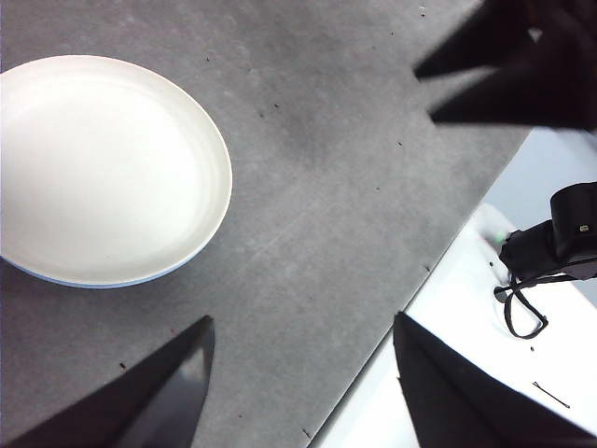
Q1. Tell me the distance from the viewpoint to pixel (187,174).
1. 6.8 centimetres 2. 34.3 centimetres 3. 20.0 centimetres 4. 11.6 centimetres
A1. 2.

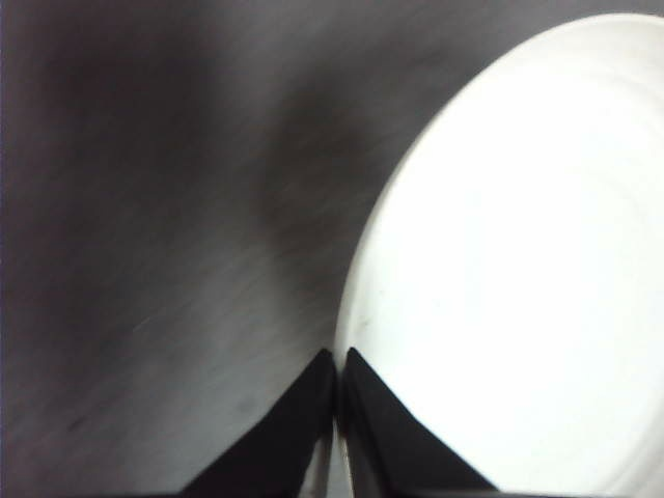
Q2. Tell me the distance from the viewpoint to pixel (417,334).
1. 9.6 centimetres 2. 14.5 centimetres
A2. 2.

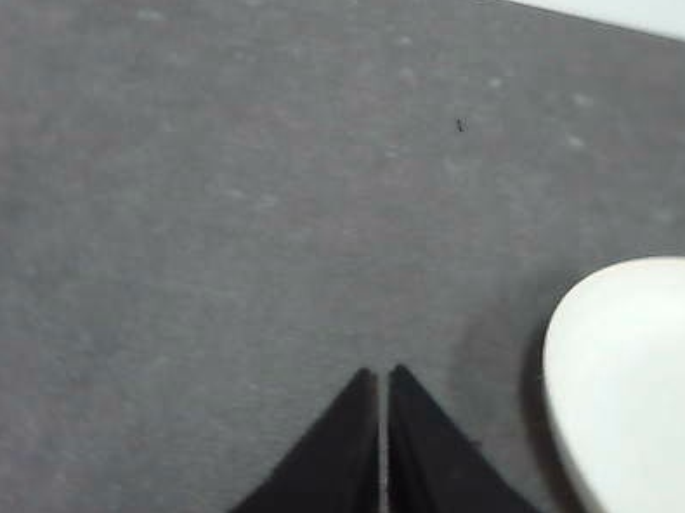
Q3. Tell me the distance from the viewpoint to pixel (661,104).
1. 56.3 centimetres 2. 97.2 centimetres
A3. 1.

